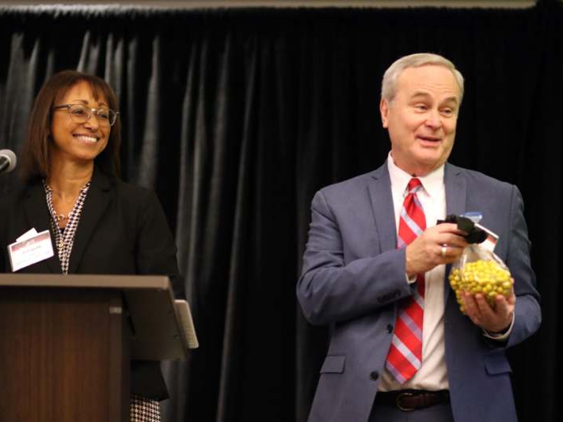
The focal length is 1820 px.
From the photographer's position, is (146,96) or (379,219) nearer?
(379,219)

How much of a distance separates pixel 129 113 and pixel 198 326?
1.22 m

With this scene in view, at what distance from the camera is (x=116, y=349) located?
14.7ft

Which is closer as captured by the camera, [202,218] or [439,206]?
[439,206]

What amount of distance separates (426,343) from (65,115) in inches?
66.9

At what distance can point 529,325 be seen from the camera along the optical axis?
482 centimetres

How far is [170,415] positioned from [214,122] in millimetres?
1544

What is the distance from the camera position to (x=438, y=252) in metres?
4.57

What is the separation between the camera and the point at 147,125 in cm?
947

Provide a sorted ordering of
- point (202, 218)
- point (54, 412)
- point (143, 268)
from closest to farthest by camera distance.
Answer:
point (54, 412) → point (143, 268) → point (202, 218)

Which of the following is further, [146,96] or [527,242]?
[146,96]

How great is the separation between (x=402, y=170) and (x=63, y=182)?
1194 mm

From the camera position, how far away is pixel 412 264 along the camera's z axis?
4.70m

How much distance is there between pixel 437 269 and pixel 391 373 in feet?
1.12

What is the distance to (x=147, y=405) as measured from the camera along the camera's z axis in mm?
5432

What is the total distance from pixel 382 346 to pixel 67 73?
1.81m

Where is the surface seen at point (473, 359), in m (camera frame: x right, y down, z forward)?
(0.50, 0.38, 4.72)

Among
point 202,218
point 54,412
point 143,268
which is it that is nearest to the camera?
point 54,412

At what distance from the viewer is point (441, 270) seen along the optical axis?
4918mm

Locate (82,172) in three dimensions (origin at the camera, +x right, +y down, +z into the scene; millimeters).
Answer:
(-644, -126, 5887)

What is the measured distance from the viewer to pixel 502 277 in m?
4.40

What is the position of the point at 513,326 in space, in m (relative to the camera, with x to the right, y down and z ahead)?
(0.60, 0.30, 4.71)

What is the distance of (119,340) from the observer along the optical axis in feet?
14.7
